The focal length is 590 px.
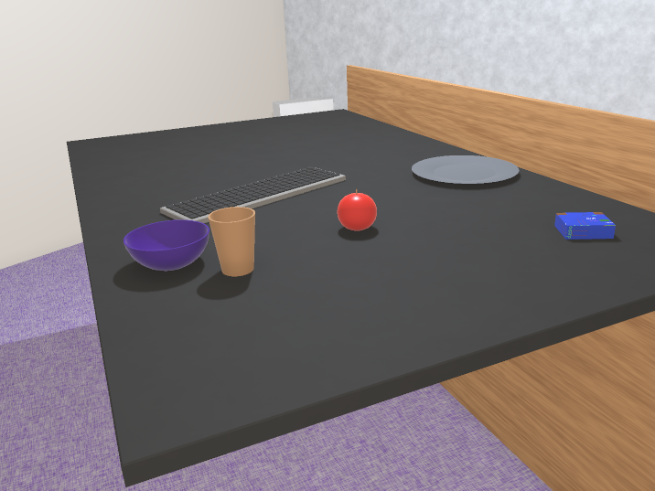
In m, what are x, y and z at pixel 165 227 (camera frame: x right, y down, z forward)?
(-0.297, -0.034, 1.083)

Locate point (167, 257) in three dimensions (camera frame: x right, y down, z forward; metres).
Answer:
(-0.260, 0.019, 0.964)

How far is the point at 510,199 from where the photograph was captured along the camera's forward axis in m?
1.28

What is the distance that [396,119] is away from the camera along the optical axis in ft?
6.83

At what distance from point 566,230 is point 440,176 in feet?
1.46

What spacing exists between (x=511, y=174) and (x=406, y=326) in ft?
2.45

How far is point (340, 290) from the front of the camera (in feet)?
3.01

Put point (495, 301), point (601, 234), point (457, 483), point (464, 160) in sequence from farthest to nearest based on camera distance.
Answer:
point (457, 483) → point (464, 160) → point (601, 234) → point (495, 301)

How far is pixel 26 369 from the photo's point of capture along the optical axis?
2.38 metres

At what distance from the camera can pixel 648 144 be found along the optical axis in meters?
1.18

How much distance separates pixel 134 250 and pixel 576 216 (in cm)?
79.4

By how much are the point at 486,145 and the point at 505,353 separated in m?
1.01

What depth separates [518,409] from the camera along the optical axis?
1753 millimetres

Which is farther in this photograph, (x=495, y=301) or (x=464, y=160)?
(x=464, y=160)

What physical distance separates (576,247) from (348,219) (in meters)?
0.41

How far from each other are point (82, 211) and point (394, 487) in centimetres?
114.9

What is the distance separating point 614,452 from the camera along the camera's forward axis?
56.17 inches

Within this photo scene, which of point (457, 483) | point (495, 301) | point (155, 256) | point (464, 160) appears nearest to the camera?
point (495, 301)

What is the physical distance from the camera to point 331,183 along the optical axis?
1.43 metres

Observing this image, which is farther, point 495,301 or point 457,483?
point 457,483

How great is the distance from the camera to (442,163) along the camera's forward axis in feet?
5.07

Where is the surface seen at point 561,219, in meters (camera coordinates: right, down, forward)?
(0.434, -0.048, 1.084)

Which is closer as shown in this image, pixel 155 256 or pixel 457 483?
pixel 155 256
